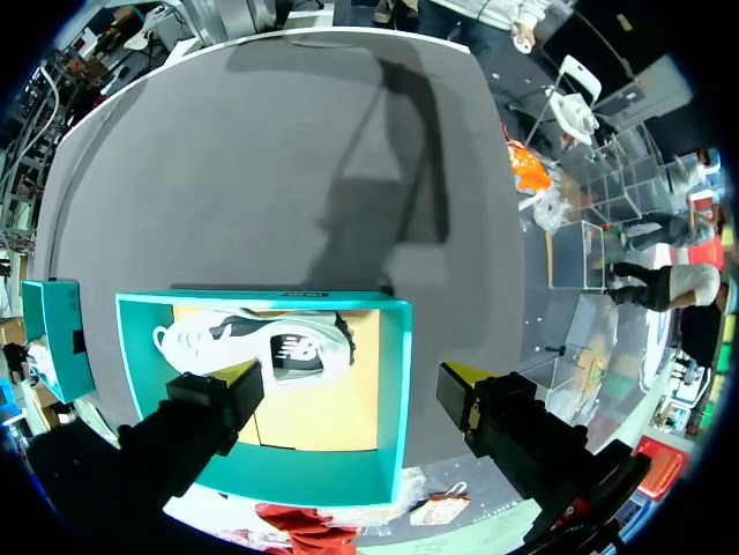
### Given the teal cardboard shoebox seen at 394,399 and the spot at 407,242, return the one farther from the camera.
The spot at 407,242.

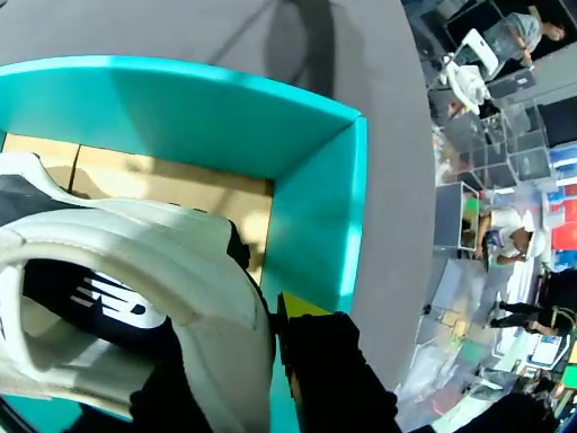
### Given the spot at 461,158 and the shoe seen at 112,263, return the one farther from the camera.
The spot at 461,158.

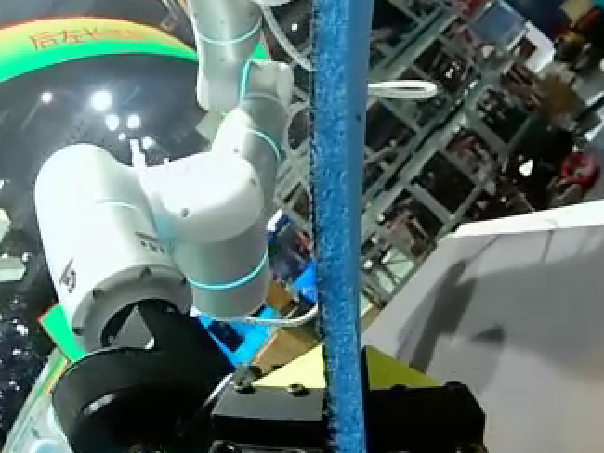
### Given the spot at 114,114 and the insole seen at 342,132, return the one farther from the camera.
The spot at 114,114.

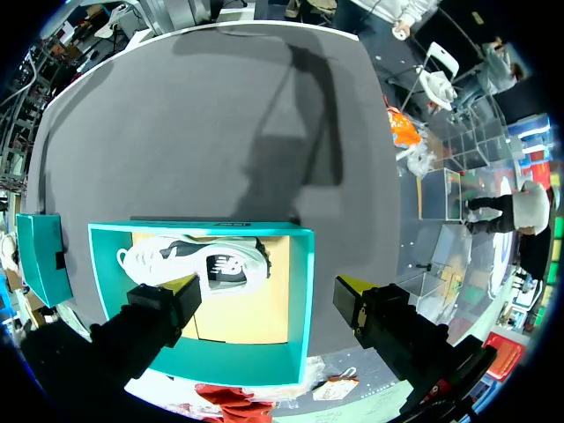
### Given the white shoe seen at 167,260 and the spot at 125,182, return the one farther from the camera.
The spot at 125,182.

